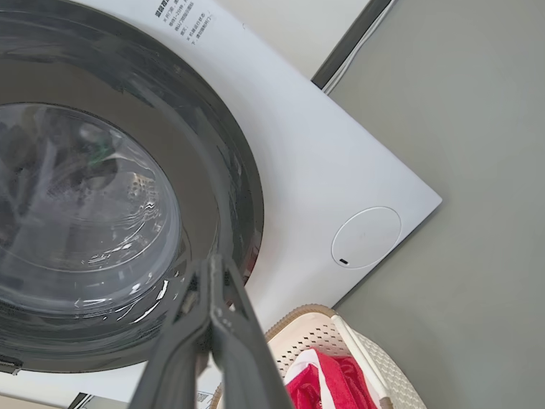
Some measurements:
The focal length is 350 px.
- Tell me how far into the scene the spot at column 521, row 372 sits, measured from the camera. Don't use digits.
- seventeen inches
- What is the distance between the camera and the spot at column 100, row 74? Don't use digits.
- eleven inches
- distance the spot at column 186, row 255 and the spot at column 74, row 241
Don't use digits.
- six inches
